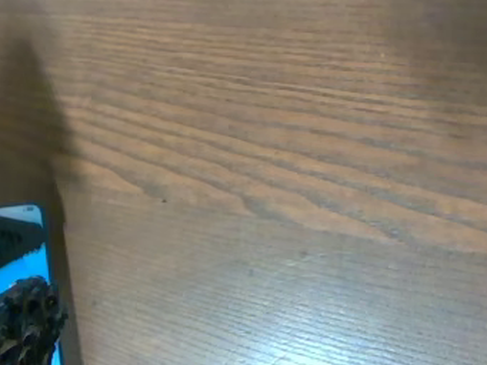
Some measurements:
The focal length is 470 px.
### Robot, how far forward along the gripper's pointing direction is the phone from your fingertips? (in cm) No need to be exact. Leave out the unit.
19

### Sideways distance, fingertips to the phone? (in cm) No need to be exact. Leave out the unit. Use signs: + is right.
-17

